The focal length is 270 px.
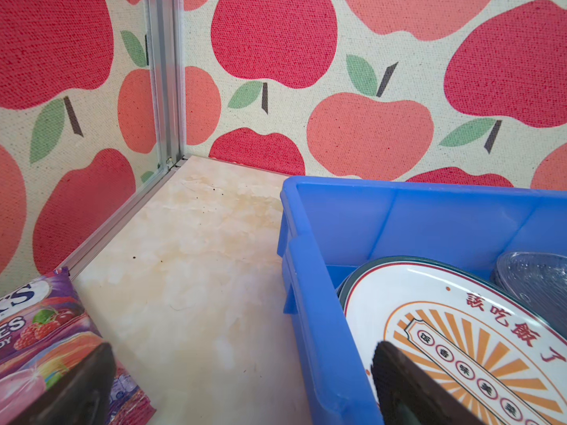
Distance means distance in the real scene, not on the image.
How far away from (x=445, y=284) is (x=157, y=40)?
46.2 cm

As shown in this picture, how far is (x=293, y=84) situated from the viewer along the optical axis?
419 millimetres

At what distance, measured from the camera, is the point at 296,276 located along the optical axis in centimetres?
15.7

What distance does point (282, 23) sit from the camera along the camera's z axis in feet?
1.240

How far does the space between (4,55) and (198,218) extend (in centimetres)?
22.5

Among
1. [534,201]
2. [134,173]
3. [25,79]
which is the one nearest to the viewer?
[25,79]

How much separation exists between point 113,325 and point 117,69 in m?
0.299

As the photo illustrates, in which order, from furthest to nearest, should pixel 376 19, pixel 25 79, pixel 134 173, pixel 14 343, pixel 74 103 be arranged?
pixel 134 173 → pixel 376 19 → pixel 74 103 → pixel 25 79 → pixel 14 343

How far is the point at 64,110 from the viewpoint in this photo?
248 millimetres

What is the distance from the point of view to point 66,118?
0.253 metres

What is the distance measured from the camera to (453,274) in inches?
10.44

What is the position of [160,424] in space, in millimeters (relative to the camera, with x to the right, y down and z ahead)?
(-80, 127, 165)

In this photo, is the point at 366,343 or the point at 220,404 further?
the point at 366,343

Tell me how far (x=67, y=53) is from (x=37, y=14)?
0.130 feet

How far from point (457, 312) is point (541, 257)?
0.152 m

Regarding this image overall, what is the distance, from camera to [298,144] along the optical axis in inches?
18.47

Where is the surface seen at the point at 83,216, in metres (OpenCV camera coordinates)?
(-0.257, 0.005, 0.307)

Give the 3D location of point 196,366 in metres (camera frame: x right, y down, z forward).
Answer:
(-0.067, 0.108, 0.196)

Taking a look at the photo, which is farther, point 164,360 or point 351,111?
point 351,111

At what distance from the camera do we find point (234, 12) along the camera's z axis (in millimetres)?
374

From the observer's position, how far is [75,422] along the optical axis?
0.070 meters

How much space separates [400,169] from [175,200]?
36.5 cm

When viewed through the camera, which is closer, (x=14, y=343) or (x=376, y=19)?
(x=14, y=343)
